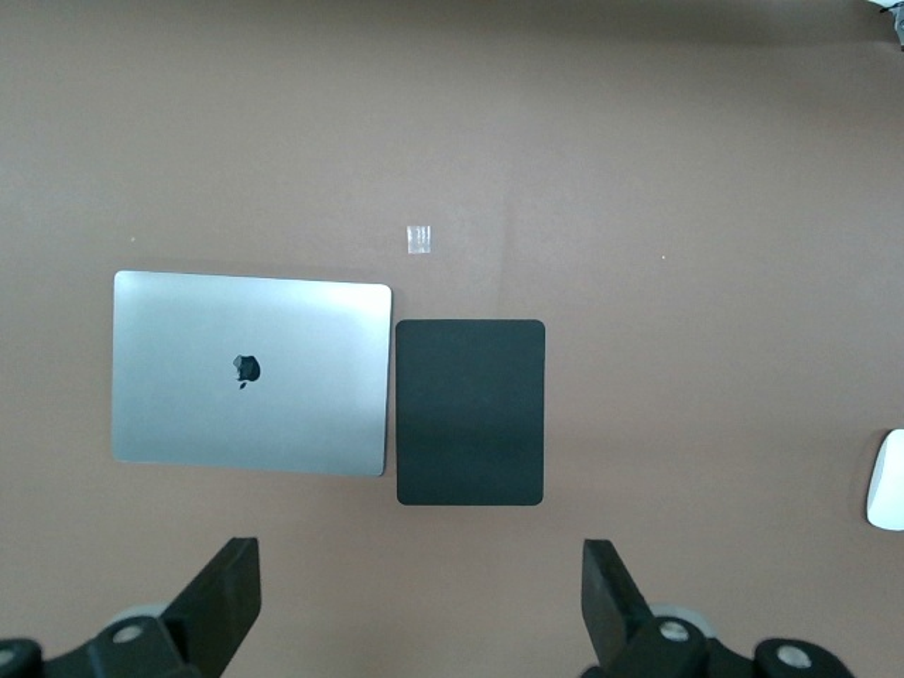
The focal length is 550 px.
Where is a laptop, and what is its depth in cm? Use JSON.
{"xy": [243, 373], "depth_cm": 59.0}
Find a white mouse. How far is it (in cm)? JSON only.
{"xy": [883, 519], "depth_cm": 60.3}
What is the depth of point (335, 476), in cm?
61.2
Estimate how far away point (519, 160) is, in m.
0.57
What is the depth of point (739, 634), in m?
0.63
